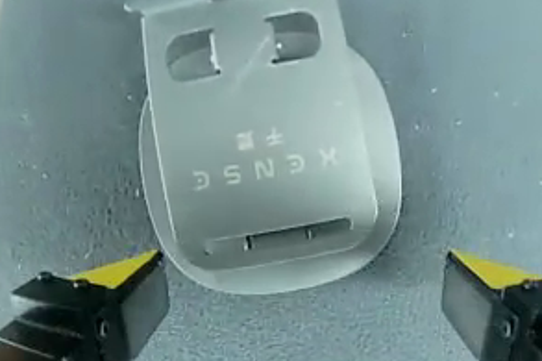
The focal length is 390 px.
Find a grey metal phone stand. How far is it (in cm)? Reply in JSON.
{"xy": [265, 152], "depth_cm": 10.7}
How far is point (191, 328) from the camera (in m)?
0.122
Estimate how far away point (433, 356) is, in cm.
12.4
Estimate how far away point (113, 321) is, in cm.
7.2
